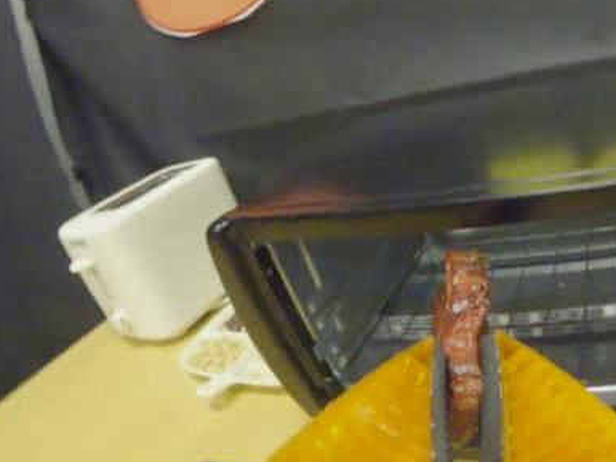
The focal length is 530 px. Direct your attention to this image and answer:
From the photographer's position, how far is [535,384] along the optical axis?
0.113 meters

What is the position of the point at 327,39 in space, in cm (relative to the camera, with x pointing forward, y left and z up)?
(58.4, -1.5, 26.0)

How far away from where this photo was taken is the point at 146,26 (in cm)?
70.1

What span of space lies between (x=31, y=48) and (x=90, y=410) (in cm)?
75.6

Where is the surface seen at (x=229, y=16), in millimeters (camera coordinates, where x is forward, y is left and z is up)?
(626, 119, 310)

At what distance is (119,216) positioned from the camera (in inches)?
22.17

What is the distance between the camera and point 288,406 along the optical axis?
42.2cm

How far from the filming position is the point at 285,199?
29.5 cm

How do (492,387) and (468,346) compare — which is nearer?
(492,387)

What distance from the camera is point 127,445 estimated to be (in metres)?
0.428

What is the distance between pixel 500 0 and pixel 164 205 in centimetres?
46.8

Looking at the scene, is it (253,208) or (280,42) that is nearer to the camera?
(253,208)

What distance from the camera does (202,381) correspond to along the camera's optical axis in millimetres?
499

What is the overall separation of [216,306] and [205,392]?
0.649ft

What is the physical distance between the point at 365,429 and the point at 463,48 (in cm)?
52.2

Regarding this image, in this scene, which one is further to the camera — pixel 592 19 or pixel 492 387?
pixel 592 19

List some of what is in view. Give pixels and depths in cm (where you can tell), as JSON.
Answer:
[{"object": "white toaster", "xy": [149, 248], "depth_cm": 58.2}, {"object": "black electric oven", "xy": [581, 258]}]

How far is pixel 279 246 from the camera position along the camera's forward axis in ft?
0.969
